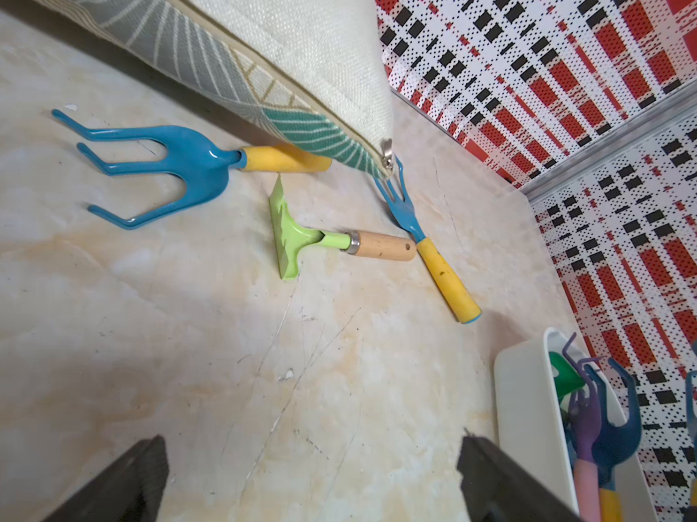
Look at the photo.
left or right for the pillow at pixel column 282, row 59 From what I can see, left.
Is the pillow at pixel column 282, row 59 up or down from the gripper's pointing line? It's up.
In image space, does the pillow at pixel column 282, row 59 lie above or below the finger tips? In the 2D image, the pillow at pixel column 282, row 59 is above the finger tips.
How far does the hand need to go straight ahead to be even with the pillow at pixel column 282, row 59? 149 mm along the approach axis.
